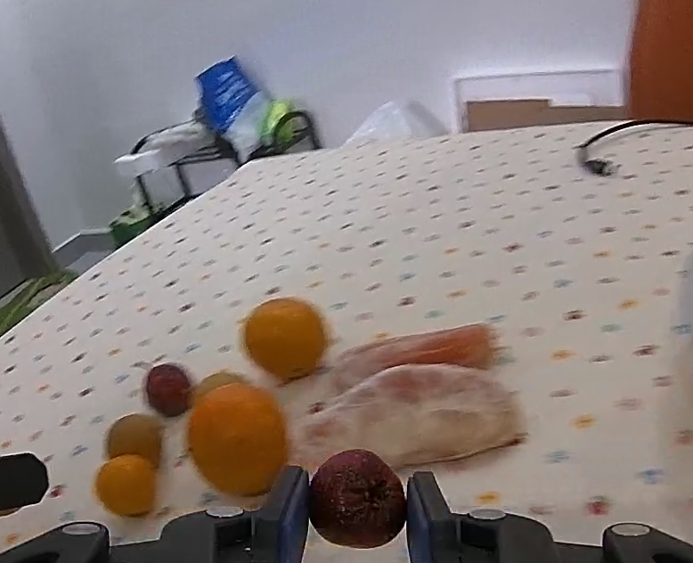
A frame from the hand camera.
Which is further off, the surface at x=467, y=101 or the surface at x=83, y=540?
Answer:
The surface at x=467, y=101 is farther.
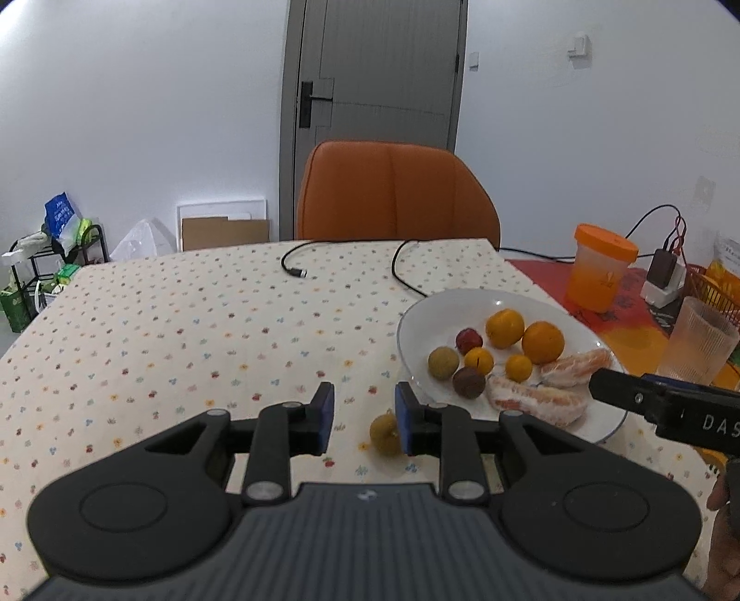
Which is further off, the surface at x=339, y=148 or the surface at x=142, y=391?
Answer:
The surface at x=339, y=148 is farther.
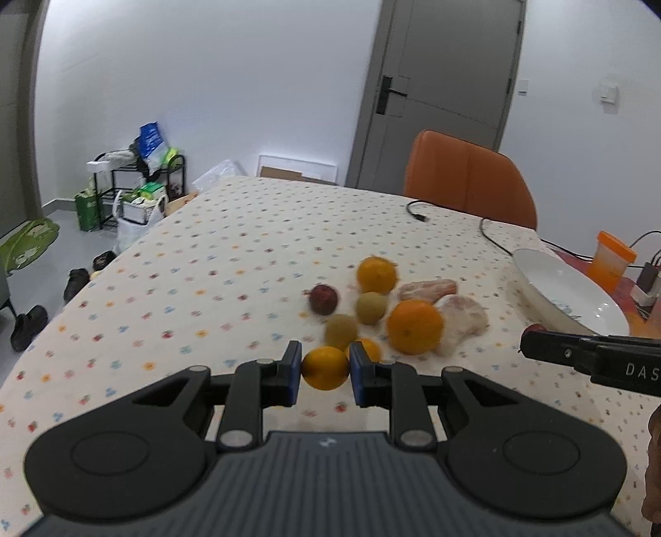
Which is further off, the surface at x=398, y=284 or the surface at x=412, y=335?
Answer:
The surface at x=398, y=284 is farther.
